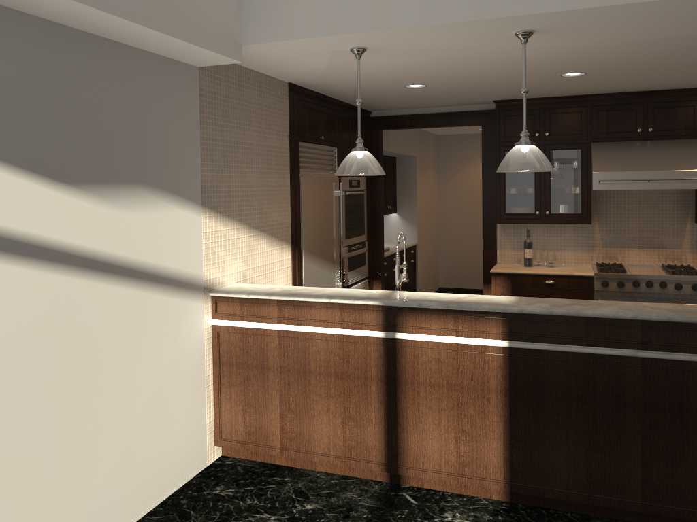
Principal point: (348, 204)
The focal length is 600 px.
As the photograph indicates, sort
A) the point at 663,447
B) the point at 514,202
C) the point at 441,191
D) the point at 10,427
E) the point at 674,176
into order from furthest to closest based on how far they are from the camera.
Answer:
1. the point at 441,191
2. the point at 514,202
3. the point at 674,176
4. the point at 663,447
5. the point at 10,427

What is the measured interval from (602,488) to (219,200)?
272 centimetres

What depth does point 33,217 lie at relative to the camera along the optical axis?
2.55m

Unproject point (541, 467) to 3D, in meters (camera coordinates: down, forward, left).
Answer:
(1.39, 3.15, -1.01)

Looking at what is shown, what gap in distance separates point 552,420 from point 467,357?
524 mm

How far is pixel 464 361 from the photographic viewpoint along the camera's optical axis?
327cm

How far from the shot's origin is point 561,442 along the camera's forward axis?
10.2 feet

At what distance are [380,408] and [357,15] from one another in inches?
87.8

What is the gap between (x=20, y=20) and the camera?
2.49m

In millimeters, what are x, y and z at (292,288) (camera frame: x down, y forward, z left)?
(539, 3839, 359)

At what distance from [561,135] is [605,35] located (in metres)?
2.52

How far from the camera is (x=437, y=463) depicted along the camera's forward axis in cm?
334

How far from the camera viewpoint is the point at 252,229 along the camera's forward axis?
430 centimetres

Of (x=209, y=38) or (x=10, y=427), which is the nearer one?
(x=10, y=427)

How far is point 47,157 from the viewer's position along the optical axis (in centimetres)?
262

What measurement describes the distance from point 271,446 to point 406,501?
888mm

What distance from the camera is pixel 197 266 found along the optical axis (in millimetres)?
3676

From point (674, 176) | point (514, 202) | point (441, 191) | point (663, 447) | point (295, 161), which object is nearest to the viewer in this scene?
point (663, 447)

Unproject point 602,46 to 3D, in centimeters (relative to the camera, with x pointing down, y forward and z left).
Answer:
(-99, 376, -158)

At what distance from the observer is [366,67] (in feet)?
14.1

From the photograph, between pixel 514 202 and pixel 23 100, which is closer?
pixel 23 100

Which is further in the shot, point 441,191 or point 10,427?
point 441,191

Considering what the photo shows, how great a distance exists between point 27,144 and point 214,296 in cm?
160
